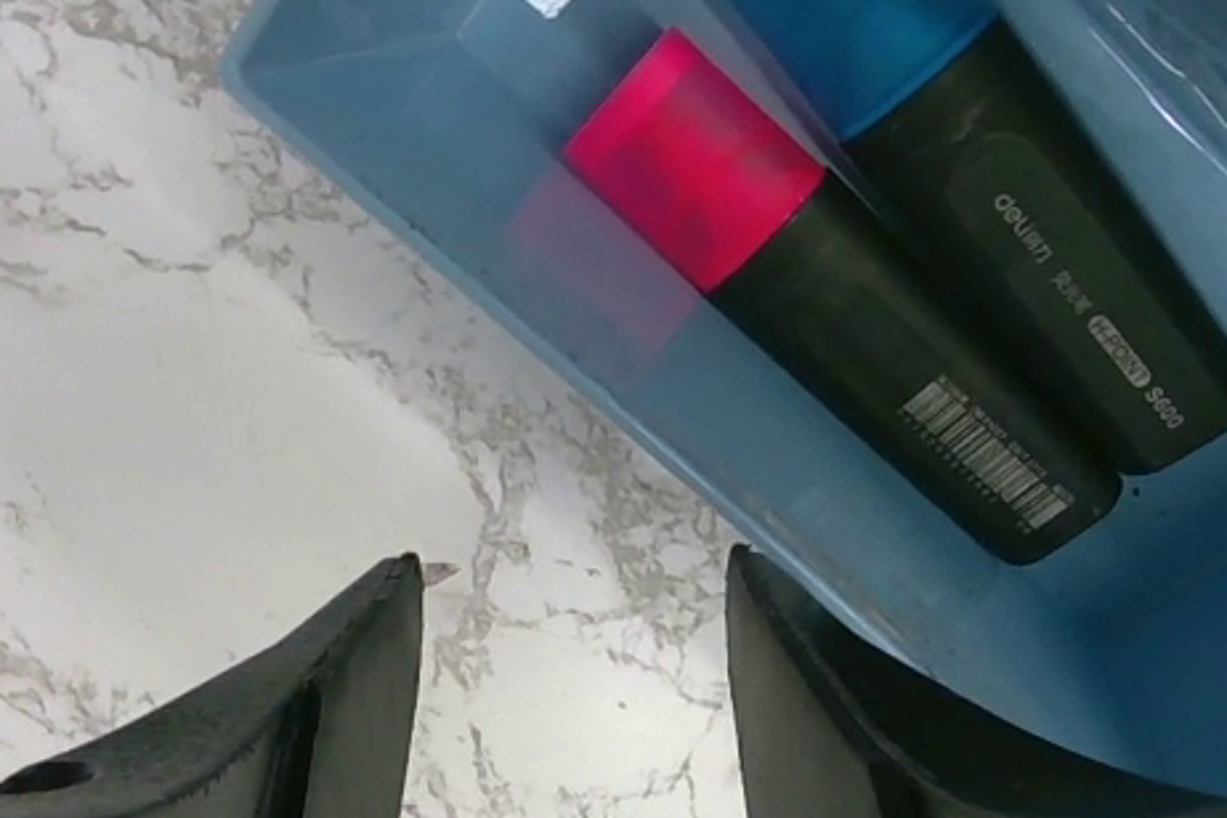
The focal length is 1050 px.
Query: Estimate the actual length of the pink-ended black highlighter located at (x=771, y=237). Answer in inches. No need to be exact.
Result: Approximately 4 inches.
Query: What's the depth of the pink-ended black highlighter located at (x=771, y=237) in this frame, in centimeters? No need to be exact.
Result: About 16 centimeters.
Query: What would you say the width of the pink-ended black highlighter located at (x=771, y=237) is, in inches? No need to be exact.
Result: Looks like 1 inch.
